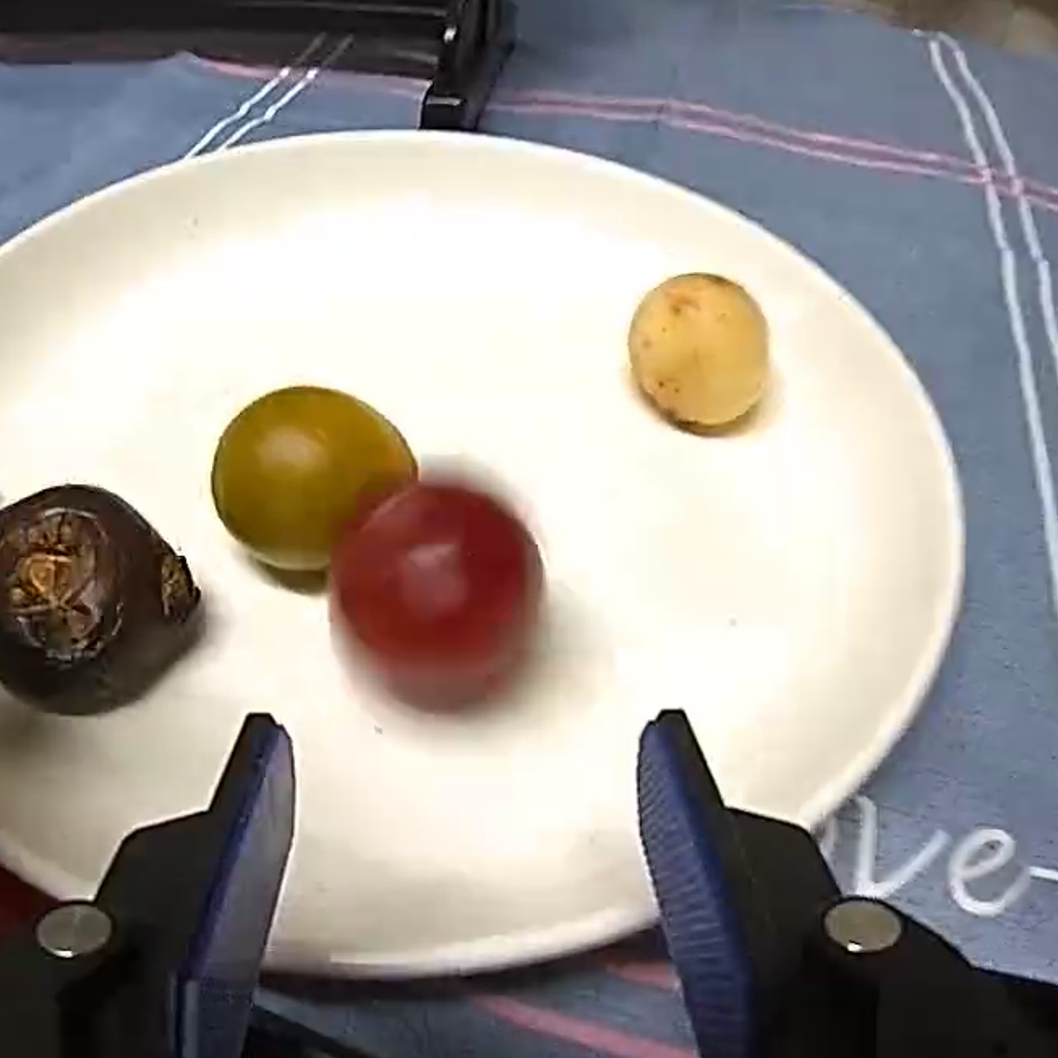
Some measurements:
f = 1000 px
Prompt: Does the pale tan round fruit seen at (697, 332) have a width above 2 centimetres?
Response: yep

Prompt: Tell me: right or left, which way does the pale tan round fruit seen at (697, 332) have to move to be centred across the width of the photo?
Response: left

